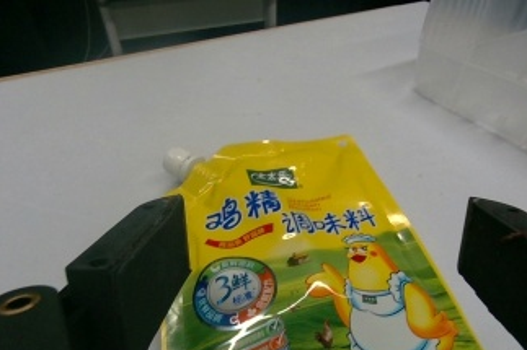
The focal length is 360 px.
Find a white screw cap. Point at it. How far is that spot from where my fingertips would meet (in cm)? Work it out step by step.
Where the fingertips would meet: pixel (320, 219), depth: about 11.4 cm
White screw cap: pixel (181, 161), depth: about 24.3 cm
Forward = object depth - fingertip depth = 24.3 - 11.4 = 12.9 cm
Right of the fingertips: about -8.4 cm
Down from the fingertips: about -3.1 cm
Distance = sqrt(forward^2 + right^2 + down^2) = sqrt(12.9^2 + (-8.4)^2 + (-3.1)^2) = 15.7 cm
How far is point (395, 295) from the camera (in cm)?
17.8
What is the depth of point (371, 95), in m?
0.366
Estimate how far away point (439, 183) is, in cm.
27.1
